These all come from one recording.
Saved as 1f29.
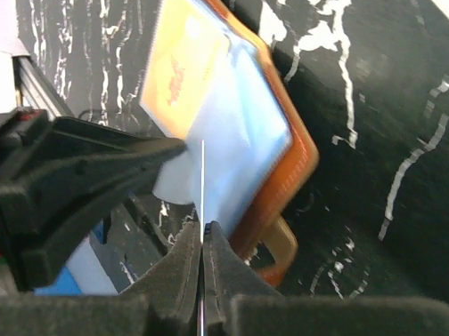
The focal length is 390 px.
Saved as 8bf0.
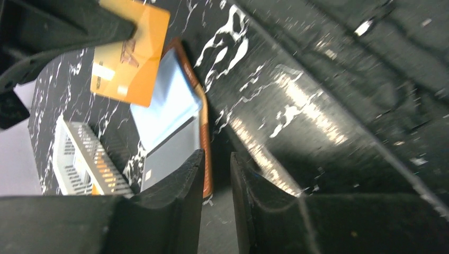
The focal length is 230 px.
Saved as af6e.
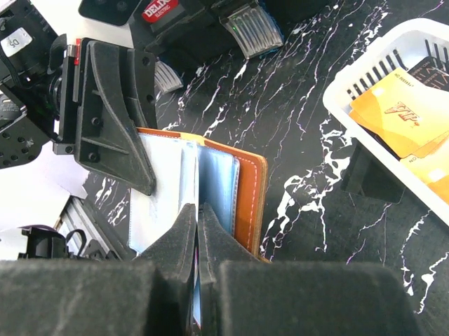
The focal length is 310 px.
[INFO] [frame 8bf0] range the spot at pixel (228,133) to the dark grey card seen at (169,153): 6.4 cm
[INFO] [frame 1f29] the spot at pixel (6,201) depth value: 14.9 cm
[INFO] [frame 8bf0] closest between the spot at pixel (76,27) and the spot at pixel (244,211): the spot at pixel (244,211)
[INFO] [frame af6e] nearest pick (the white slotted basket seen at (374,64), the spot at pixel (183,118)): the white slotted basket seen at (374,64)
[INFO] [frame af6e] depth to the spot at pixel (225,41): 51.1 cm
